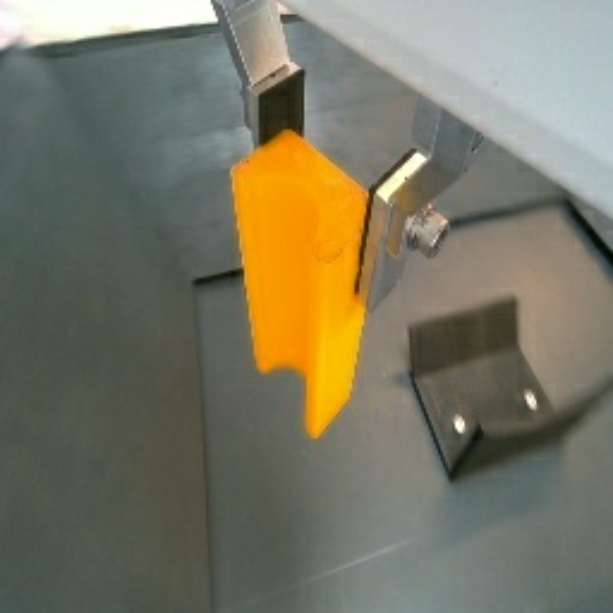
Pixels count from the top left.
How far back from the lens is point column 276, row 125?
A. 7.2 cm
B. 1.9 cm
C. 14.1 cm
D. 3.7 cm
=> C. 14.1 cm
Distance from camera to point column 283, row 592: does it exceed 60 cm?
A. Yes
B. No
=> B. No
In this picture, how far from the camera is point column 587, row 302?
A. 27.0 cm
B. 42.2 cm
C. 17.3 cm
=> B. 42.2 cm
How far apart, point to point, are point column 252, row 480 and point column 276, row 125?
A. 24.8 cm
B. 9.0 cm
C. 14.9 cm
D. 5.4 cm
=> A. 24.8 cm
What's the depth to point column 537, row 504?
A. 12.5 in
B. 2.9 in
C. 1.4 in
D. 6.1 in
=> A. 12.5 in
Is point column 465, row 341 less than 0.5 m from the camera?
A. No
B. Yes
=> B. Yes
